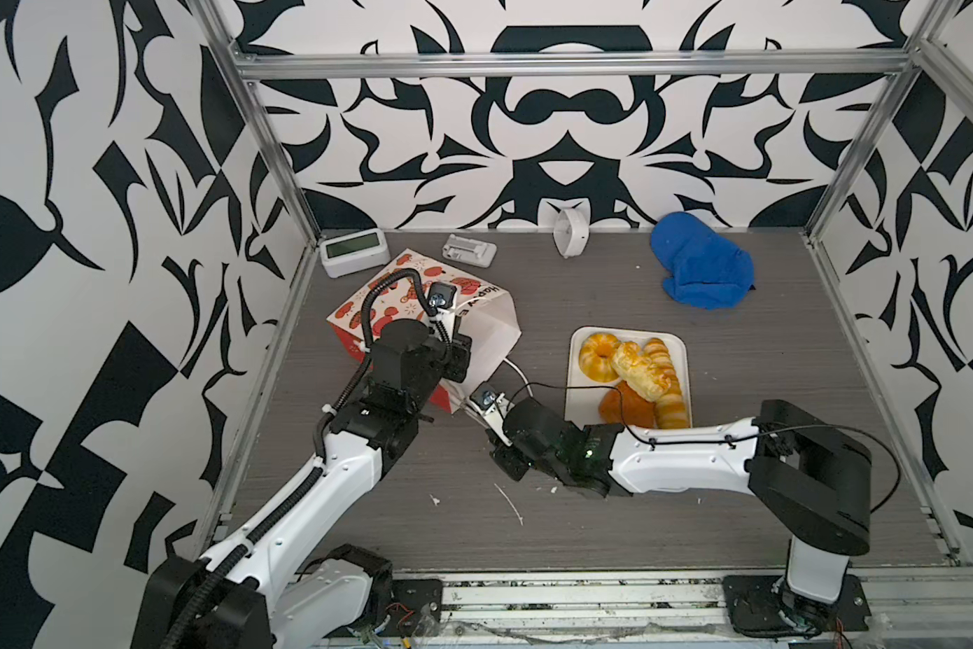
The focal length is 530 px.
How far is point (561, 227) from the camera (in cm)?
118.6
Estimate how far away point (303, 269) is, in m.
1.23
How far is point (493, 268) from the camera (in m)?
1.17
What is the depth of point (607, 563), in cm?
79.6
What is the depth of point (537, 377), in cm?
98.9
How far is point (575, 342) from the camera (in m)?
1.03
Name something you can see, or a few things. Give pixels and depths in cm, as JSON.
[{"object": "blue cap", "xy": [706, 269], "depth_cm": 114.0}, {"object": "aluminium frame base rail", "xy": [443, 609], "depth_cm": 75.6}, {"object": "white digital clock", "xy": [342, 255], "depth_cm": 112.7}]
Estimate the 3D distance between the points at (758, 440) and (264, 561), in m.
0.44
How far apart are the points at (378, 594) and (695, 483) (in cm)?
41.1
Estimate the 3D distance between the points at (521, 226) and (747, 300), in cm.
53.4
